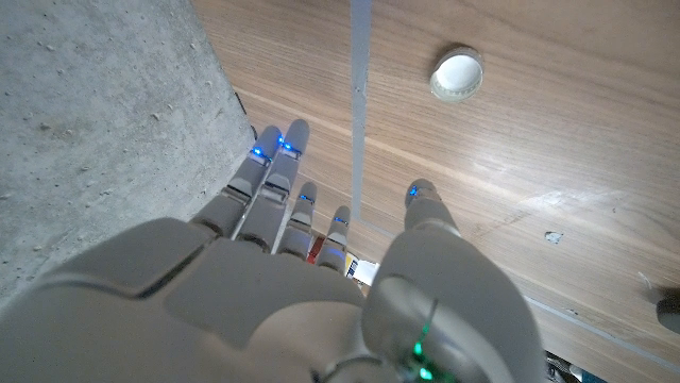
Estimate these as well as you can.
The small white bottle cap at 459,70 is roughly 1.4 inches across.
Looking through the camera, the small white bottle cap at 459,70 is about 7.5 inches away.
